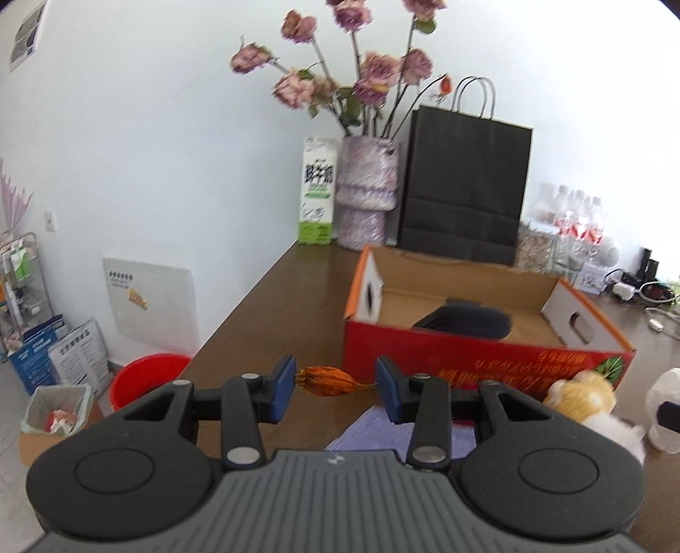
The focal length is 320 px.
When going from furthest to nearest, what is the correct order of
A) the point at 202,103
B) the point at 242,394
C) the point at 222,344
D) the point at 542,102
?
the point at 202,103, the point at 542,102, the point at 222,344, the point at 242,394

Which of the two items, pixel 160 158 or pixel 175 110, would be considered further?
pixel 160 158

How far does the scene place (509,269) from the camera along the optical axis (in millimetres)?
440

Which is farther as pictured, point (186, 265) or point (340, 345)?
point (186, 265)

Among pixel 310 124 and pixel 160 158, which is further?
pixel 160 158

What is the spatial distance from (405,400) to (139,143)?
1.014 m

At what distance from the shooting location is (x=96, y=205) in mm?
854

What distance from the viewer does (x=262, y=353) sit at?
12.83 inches

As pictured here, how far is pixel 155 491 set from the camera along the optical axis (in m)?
0.042

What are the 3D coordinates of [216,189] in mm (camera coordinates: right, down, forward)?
(-323, -254, 781)

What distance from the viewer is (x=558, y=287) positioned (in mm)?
424

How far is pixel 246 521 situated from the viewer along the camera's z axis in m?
0.039

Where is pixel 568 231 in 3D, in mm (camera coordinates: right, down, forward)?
(570, -130, 625)

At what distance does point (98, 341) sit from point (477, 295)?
1.410 m

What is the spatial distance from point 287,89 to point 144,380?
0.967 metres

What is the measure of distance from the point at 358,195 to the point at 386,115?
0.182m

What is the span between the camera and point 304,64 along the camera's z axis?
0.628 meters

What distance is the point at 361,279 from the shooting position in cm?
35.5

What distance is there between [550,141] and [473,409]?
80.9 centimetres

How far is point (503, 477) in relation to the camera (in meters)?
0.047

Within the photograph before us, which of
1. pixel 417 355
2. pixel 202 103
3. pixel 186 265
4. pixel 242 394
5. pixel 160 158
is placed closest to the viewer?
pixel 242 394

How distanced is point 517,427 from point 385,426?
7.19 inches

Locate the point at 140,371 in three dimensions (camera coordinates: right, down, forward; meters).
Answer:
(-0.659, 0.292, 0.890)
